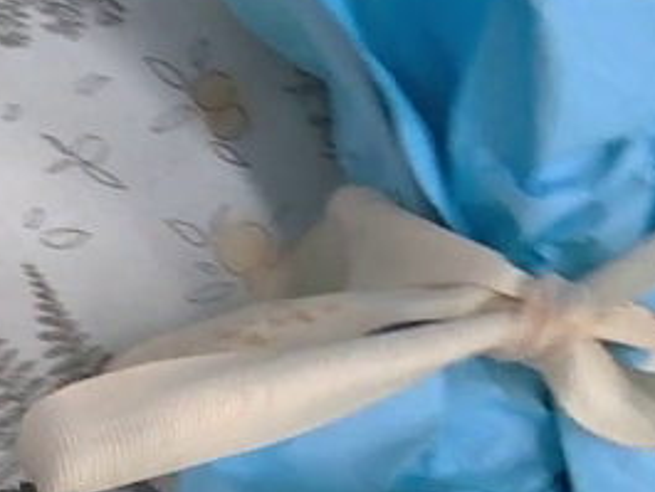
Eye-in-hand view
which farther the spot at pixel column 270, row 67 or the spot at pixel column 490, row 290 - the spot at pixel column 270, row 67
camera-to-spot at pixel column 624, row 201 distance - 20.4 cm
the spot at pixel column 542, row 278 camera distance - 19.7 cm
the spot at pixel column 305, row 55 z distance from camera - 21.8 cm
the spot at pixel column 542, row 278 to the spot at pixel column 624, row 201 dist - 2.0 cm
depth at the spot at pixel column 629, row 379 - 20.5 cm
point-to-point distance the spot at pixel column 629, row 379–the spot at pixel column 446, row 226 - 4.2 cm
